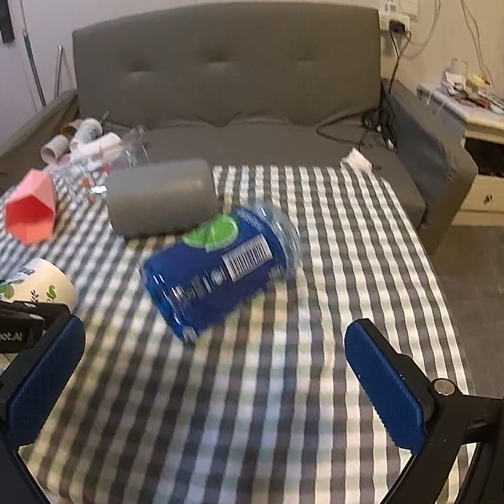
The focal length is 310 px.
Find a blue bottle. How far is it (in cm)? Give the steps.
Pixel: (220, 263)
Endpoints: (197, 227), (247, 298)
Apparent span = sqrt((247 - 197)**2 + (298 - 227)**2) = 87 px
True span ~ 6.0 cm
Depth = focal length * true span / apparent span = 310 * 6.0 / 87 = 21.4 cm
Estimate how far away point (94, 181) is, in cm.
34.5
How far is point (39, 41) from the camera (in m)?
1.051
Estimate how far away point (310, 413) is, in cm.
16.9
